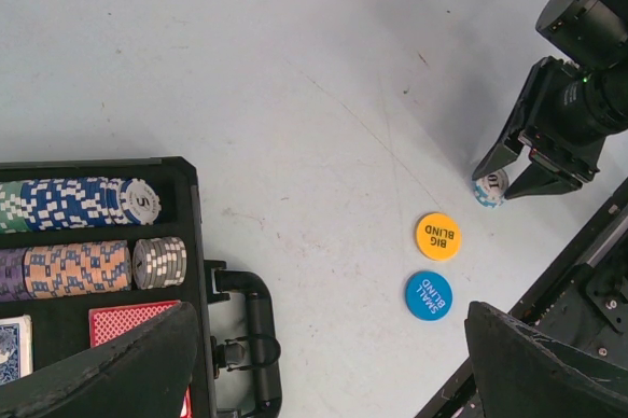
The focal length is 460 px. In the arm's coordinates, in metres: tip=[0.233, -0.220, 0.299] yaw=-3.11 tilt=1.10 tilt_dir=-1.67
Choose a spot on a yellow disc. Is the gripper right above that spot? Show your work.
Yellow disc: pixel (438, 237)
Where the gripper would land: (262, 337)
Error right in the image ≈ 0.181 m
Error up in the image ≈ 0.103 m
Image right, in the arm's axes = (cos(yaw), sin(yaw)) = (cos(-3.11), sin(-3.11)) = (-1.000, -0.032)
Image up, in the arm's axes = (-sin(yaw), cos(yaw)) = (0.032, -1.000)
Move = error right * image right + error up * image up = 0.181 * (-1.000, -0.032) + 0.103 * (0.032, -1.000) = (-0.178, -0.109) m
New position = tip + move = (0.233, -0.220) + (-0.178, -0.109) = (0.055, -0.329) m
Length of the move = sqrt((-0.178)^2 + (-0.109)^2) = 0.209 m
Lined up (within 0.02 m)? 0.209 >= 0.02, so no
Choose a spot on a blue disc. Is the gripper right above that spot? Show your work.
Blue disc: pixel (429, 294)
Where the gripper would land: (262, 337)
Error right in the image ≈ 0.167 m
Error up in the image ≈ 0.044 m
Image right, in the arm's axes = (cos(yaw), sin(yaw)) = (cos(-3.11), sin(-3.11)) = (-1.000, -0.032)
Image up, in the arm's axes = (-sin(yaw), cos(yaw)) = (0.032, -1.000)
Move = error right * image right + error up * image up = 0.167 * (-1.000, -0.032) + 0.044 * (0.032, -1.000) = (-0.166, -0.049) m
New position = tip + move = (0.233, -0.220) + (-0.166, -0.049) = (0.067, -0.269) m
Length of the move = sqrt((-0.166)^2 + (-0.049)^2) = 0.173 m
Lined up (within 0.02 m)? 0.173 >= 0.02, so no
